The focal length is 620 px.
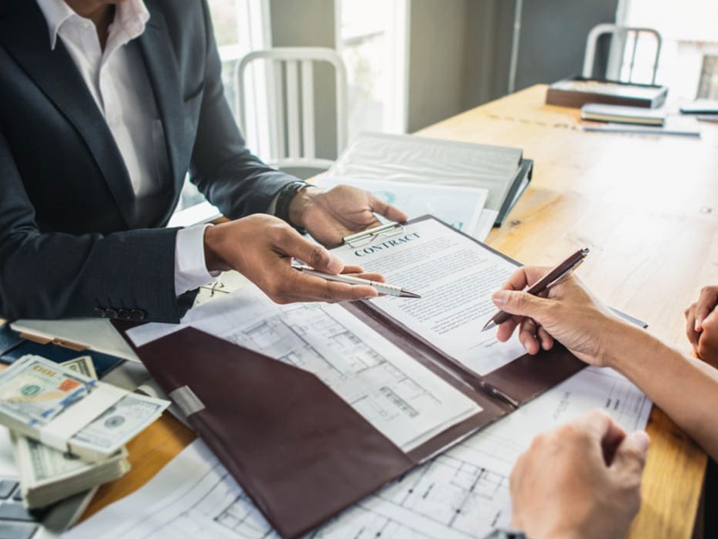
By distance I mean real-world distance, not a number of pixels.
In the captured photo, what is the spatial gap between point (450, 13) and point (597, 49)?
103cm

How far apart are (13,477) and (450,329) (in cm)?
51

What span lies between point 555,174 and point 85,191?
3.78 ft

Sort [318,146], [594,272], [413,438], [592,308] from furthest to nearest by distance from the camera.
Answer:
1. [318,146]
2. [594,272]
3. [592,308]
4. [413,438]

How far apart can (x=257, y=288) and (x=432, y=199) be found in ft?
1.62

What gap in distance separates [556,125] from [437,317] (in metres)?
1.56

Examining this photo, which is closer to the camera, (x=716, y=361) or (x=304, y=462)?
(x=304, y=462)

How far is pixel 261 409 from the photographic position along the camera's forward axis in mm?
655

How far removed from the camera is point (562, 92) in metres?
2.43

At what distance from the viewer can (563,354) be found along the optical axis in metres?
0.77

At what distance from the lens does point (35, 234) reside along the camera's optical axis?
90 centimetres

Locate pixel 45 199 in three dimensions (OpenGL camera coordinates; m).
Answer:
(-0.54, 0.12, -1.08)

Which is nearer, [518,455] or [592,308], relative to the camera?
[518,455]

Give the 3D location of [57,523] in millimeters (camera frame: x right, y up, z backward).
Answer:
(-258, -217, -537)

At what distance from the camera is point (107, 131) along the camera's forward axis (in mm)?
1067

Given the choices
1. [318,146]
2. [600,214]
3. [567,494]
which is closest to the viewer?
[567,494]

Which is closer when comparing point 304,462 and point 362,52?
point 304,462

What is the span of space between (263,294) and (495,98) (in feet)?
13.6

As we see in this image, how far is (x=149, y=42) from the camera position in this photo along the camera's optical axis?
1205 mm

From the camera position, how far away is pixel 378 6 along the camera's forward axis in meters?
3.91

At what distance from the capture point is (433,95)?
14.5ft

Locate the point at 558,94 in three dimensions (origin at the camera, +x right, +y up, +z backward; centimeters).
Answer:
(80, 70, -245)

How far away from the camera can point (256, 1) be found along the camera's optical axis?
3.02 metres
